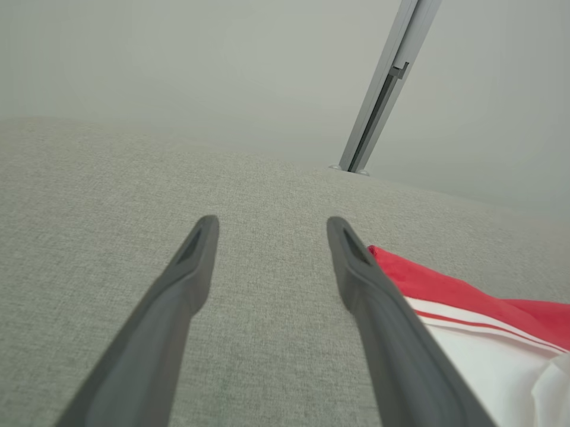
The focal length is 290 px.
How far off is the surface at [425, 159] from whoever took this picture? In cm, please.
74.0
Calculate the distance from the surface at [462, 146] to the surface at [425, 159]. In cm, please.
9.0
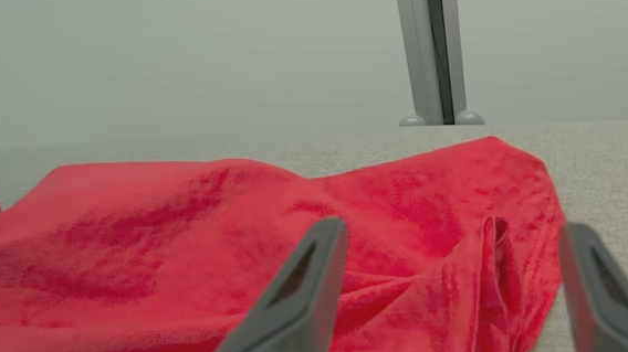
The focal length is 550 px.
How far off is the surface at [101, 45] from whoever took this picture? In cm, please.
84.8
Calculate the distance from the surface at [101, 45] to the surface at [472, 336]. In cm, please.
79.3
